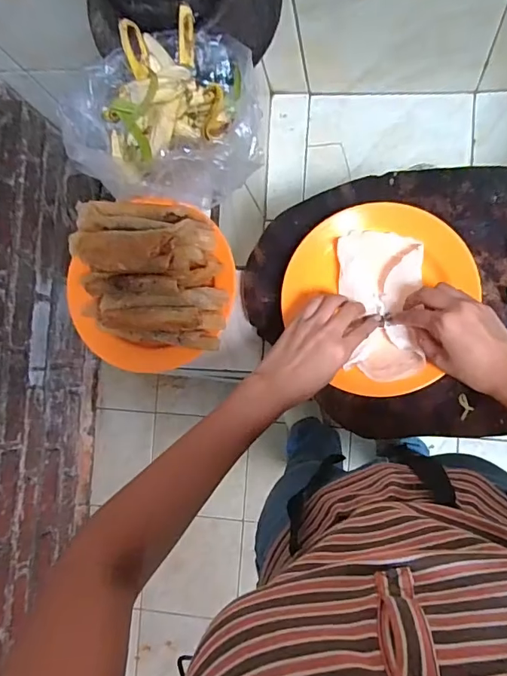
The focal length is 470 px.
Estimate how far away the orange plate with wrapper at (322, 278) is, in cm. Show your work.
Endpoints: (280, 296), (482, 296)
True span ~ 22.7 cm
Span in pixels = 482 - 280 = 202 px
Distance = focal length * true span / span in pixels = 470 * 22.7 / 202 = 52.8 cm
